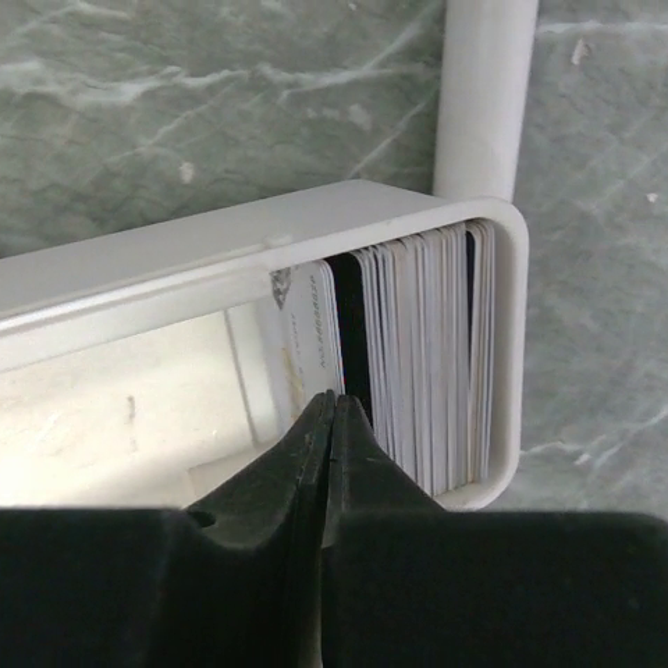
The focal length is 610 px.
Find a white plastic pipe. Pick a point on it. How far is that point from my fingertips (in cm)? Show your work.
Where the fingertips would meet: pixel (334, 407), depth ≈ 14.9 cm
White plastic pipe: pixel (504, 54), depth ≈ 17.9 cm
Ahead = object depth - fingertip depth = 17.9 - 14.9 = 3.0 cm
Right of the fingertips ≈ 5.0 cm
Down from the fingertips ≈ -10.1 cm
Total distance = √(ahead² + right² + down²) = √(3.0² + 5.0² + (-10.1)²) = 11.7 cm
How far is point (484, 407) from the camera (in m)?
0.17
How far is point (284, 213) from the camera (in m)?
0.16
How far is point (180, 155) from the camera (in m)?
0.17
